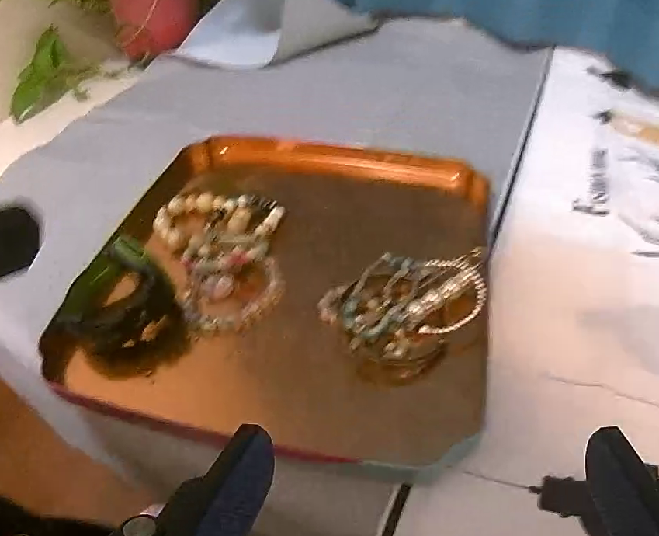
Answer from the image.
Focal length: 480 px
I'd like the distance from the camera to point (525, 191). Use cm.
around 35.0 cm
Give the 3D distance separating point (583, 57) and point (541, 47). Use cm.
around 6.6 cm
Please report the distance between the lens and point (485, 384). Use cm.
around 20.6 cm
